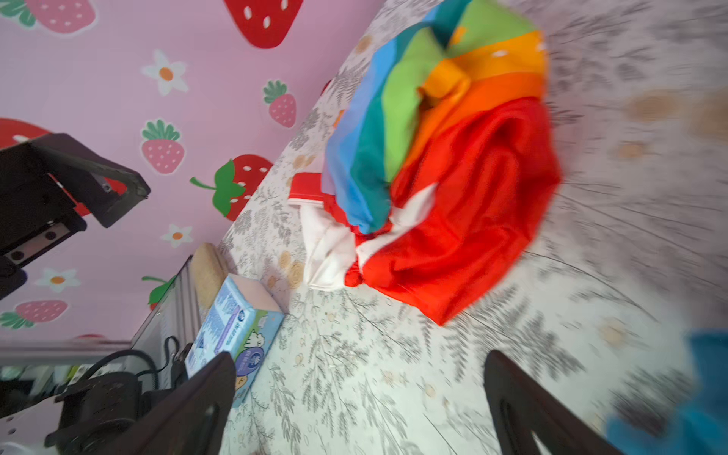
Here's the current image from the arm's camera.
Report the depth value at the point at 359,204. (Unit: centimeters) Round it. 24
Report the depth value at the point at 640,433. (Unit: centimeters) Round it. 15
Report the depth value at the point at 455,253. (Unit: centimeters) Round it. 23
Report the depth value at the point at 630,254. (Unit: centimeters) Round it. 18
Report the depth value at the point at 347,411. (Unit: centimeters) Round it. 27
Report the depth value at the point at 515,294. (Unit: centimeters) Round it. 22
